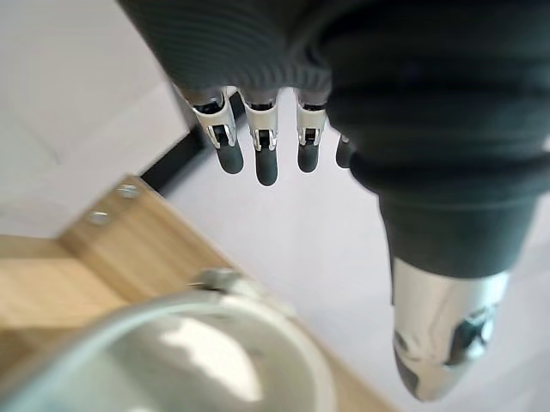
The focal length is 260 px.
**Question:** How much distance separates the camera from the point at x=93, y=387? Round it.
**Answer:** About 3 inches.

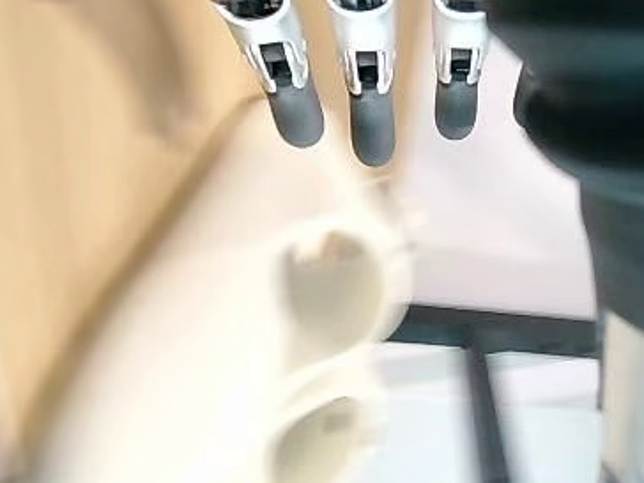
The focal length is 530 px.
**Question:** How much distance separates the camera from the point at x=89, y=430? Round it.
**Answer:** About 4 inches.

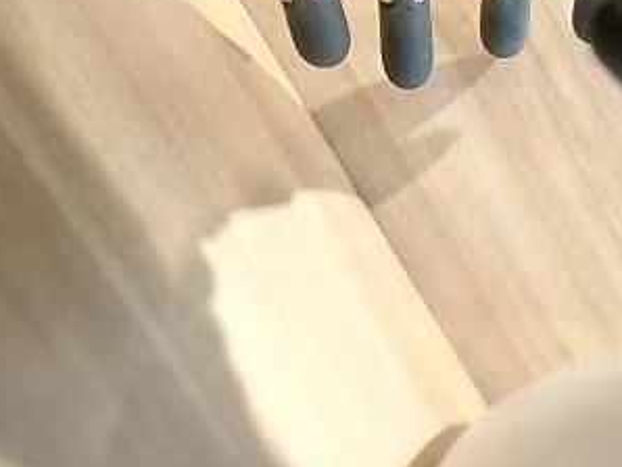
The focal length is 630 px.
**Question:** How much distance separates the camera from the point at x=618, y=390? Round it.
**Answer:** About 4 inches.

